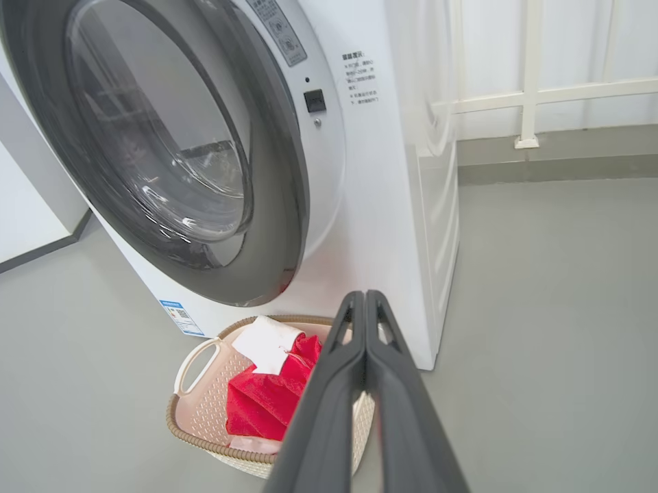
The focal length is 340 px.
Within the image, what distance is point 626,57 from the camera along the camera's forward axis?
2.879 ft

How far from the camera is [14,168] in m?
1.451

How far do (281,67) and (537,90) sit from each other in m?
0.946

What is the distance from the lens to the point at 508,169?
39.70 inches

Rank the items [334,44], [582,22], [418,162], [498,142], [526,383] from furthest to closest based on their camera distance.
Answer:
[498,142], [582,22], [526,383], [418,162], [334,44]

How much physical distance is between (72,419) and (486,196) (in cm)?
116.9

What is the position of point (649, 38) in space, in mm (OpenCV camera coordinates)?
(884, -579, 829)

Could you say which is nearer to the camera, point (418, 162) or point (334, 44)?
point (334, 44)

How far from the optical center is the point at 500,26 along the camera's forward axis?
0.956 metres

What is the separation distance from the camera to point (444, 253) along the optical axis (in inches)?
24.33

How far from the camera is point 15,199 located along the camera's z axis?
4.871 feet

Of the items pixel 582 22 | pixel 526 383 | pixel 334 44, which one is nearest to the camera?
pixel 334 44

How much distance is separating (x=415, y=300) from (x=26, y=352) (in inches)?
44.78

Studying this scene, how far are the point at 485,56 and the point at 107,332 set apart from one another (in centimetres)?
137.3

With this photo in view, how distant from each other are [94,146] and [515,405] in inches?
29.36

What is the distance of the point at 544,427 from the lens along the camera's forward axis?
447mm

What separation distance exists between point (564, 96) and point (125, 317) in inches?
56.97

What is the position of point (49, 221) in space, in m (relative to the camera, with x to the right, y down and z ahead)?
(-1.249, -0.112, 1.565)

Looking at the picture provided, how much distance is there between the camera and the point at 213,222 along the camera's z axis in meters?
0.536

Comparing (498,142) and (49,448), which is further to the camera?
(498,142)

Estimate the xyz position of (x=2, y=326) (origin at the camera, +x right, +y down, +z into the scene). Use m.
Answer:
(-1.083, 0.265, 1.154)

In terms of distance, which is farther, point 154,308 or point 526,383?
point 154,308

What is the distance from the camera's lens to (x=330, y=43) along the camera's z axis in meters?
0.318
